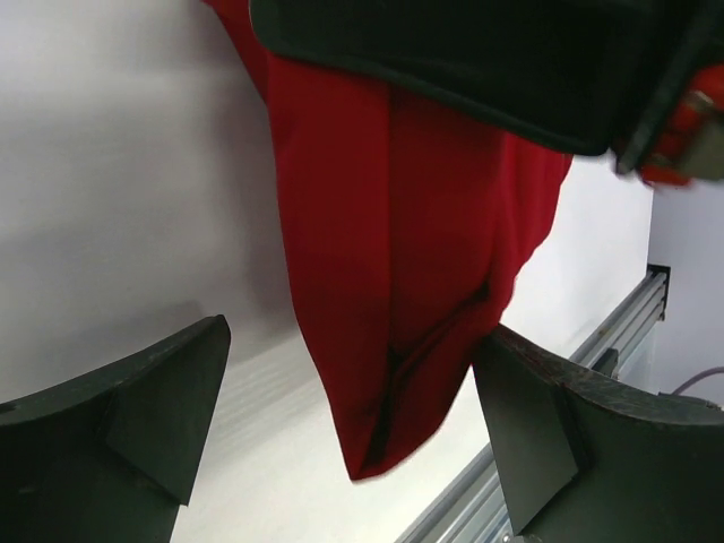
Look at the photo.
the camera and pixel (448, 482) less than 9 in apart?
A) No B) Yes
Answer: A)
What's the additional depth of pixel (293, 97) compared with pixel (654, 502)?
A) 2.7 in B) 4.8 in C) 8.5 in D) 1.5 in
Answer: D)
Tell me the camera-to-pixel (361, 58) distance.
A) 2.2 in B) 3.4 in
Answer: B)
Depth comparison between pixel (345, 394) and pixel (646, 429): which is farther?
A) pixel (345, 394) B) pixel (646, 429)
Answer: A)
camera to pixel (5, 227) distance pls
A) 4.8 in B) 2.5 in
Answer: A)
